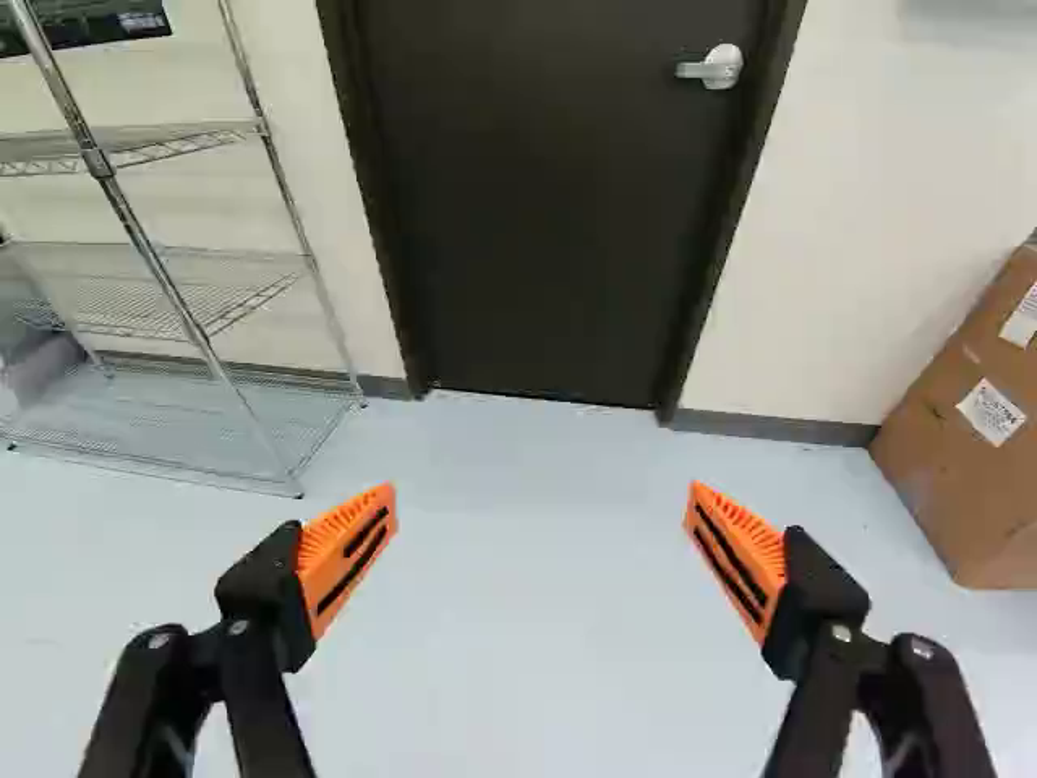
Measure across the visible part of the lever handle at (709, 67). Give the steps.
Real span ≈ 13.3 cm
Endpoints: (676, 67), (742, 67)
Apparent span = 742 - 676 = 66 px
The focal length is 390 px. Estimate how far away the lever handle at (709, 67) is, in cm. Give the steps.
Distance from the camera = focal length * real span / apparent span = 390 * 13.3 / 66 = 78.6 cm
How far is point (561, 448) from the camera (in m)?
1.328
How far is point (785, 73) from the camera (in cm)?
74.0
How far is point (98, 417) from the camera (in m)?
1.375
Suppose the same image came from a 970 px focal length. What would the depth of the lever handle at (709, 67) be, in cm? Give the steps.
Distance from the camera = focal length * real span / apparent span = 970 * 13.3 / 66 = 195.5 cm
